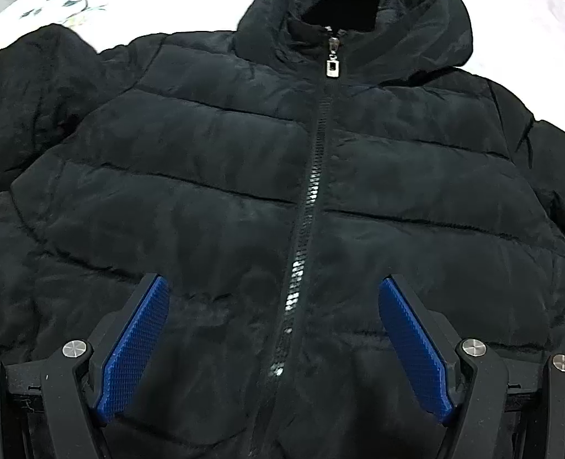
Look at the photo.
Operator: Let me know the depth of the spot at pixel (66, 357). I need it in centimeters.
Robot: It's roughly 7.0 cm from the lens.
Operator: Let me know the depth of the spot at pixel (441, 1). I need it in centimeters.
Robot: It's roughly 28.0 cm from the lens.
Operator: Let me know the depth of the spot at pixel (327, 6). I need it in centimeters.
Robot: It's roughly 27.6 cm from the lens.
Operator: Let me know the depth of the spot at pixel (361, 244). I need it in centimeters.
Robot: It's roughly 19.8 cm from the lens.
Operator: Let me know the depth of the spot at pixel (489, 323). I need it in centimeters.
Robot: It's roughly 16.6 cm from the lens.
